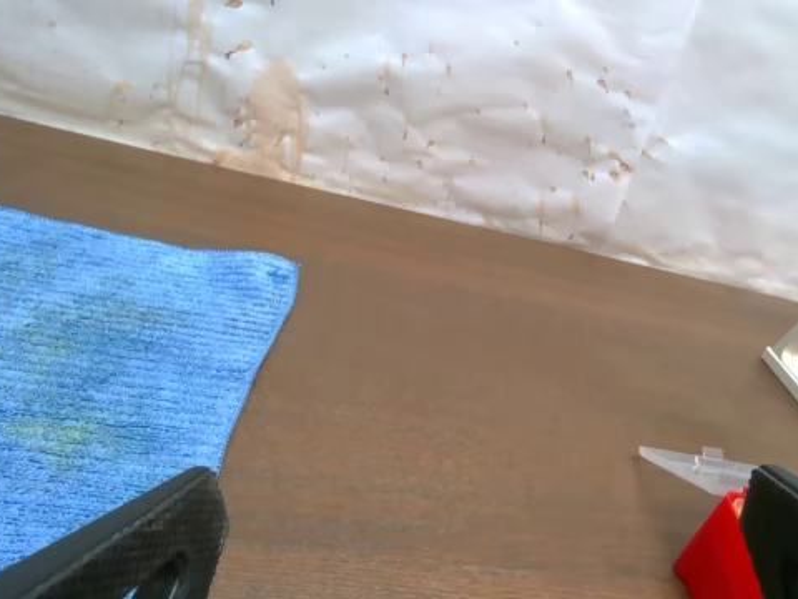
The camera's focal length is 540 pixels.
The gap between the jaw tips and the tip box at (719, 546) is about 0.229 m.
The horizontal offset in the image from the tool tip to the cloth at (83, 365) is 0.227 m to the left.
Only counting the approach direction, the cloth at (83, 365) is forward of the fingertip plane by 0.164 m.
